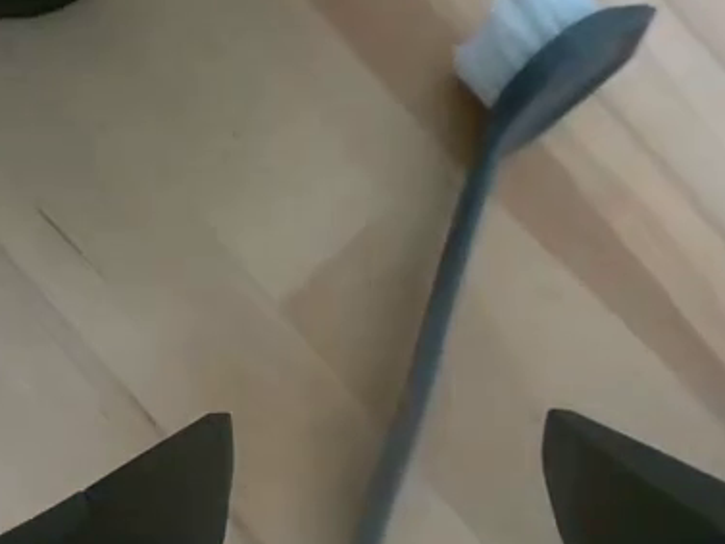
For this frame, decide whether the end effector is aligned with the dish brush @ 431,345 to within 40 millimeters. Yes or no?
Yes
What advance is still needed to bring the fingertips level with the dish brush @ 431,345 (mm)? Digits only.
72
